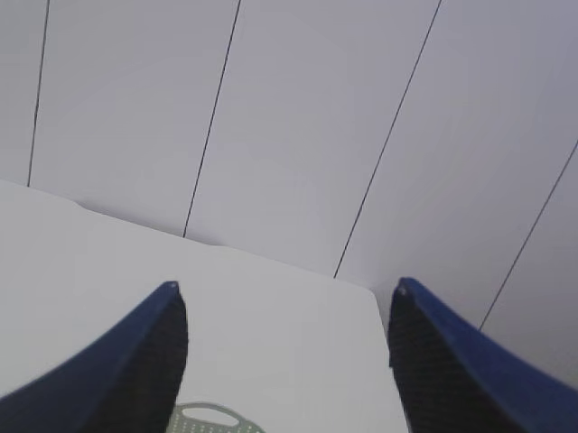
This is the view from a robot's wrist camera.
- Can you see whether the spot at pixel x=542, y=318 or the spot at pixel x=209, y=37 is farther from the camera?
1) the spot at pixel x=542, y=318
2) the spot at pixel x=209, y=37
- 1) the spot at pixel x=542, y=318
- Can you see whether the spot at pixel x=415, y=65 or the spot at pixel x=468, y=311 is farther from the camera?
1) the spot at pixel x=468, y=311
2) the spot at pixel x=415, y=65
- 1) the spot at pixel x=468, y=311
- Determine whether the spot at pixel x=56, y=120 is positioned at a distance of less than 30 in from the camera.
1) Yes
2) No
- 2) No
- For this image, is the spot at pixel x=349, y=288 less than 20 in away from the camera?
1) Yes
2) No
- 2) No
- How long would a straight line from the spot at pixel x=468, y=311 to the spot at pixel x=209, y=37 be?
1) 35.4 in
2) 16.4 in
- 1) 35.4 in
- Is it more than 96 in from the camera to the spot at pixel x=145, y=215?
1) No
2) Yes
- 1) No
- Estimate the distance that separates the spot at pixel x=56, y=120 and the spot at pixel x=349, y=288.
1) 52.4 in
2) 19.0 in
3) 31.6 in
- 3) 31.6 in
